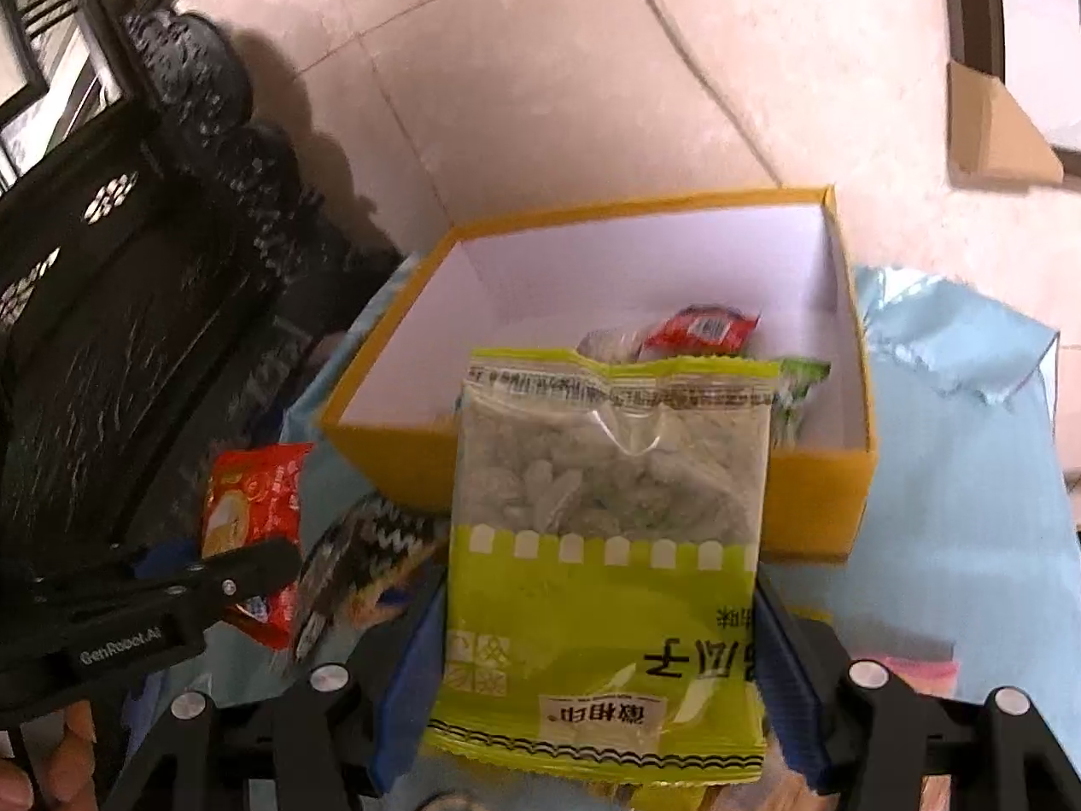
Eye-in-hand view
The answer for where the light blue cloth at x=965, y=565 is vertically in the image relative to the yellow box at x=538, y=280 is down.
Taking the yellow box at x=538, y=280 as reference, the light blue cloth at x=965, y=565 appears on the right side in the photo.
the depth move for the yellow box at x=538, y=280 to reach the green snack bag at x=609, y=492, relative to the camera, is closer
